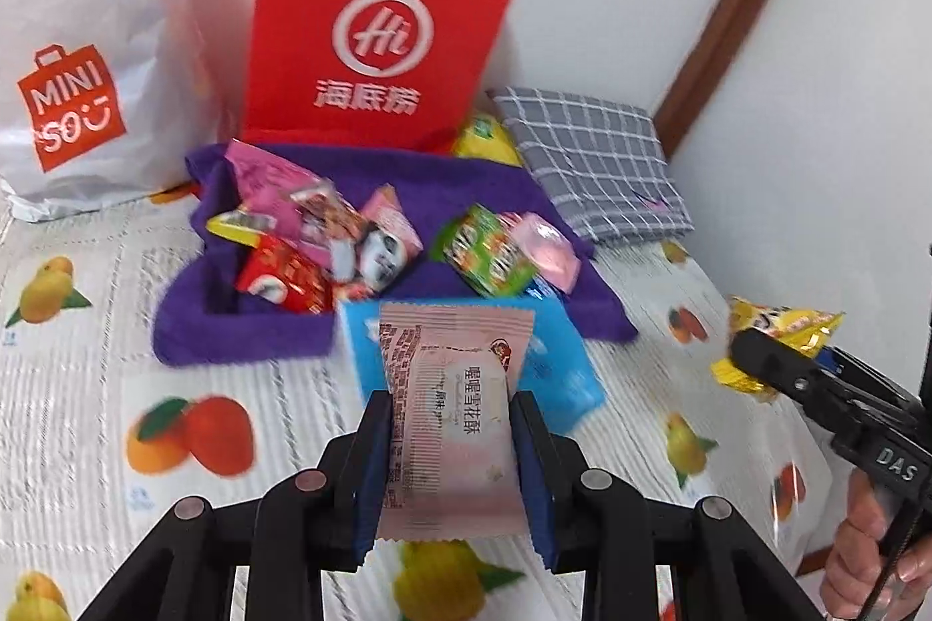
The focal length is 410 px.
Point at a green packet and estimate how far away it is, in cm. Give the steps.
Location: (475, 242)
Opposite edges: (448, 223), (527, 286)
Size in the image = sqrt((527 - 448)^2 + (286 - 223)^2) = 101 px
True size: about 8.1 cm
Distance from the camera = focal length * true size / size in the image = 410 * 8.1 / 101 = 32.9 cm
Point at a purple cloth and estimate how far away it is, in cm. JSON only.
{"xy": [204, 320], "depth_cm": 20.6}
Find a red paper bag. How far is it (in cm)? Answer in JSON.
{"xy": [378, 11], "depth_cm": 27.5}
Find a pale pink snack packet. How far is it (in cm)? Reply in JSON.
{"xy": [452, 363], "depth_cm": 12.7}
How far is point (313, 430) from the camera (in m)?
0.23
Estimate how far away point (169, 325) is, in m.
0.20
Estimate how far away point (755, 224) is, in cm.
55.9
